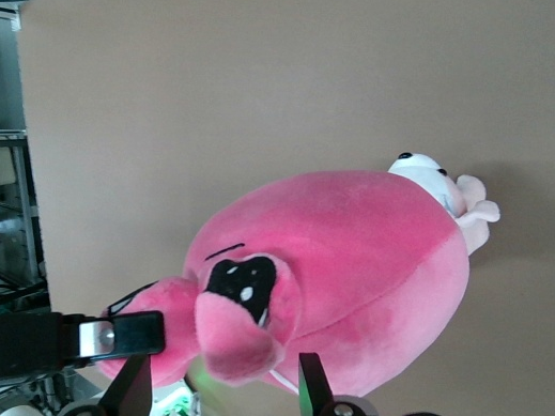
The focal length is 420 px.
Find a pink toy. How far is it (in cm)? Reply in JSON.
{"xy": [341, 266], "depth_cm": 17.3}
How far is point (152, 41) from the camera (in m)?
0.889
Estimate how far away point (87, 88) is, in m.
1.085
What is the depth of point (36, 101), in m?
1.280
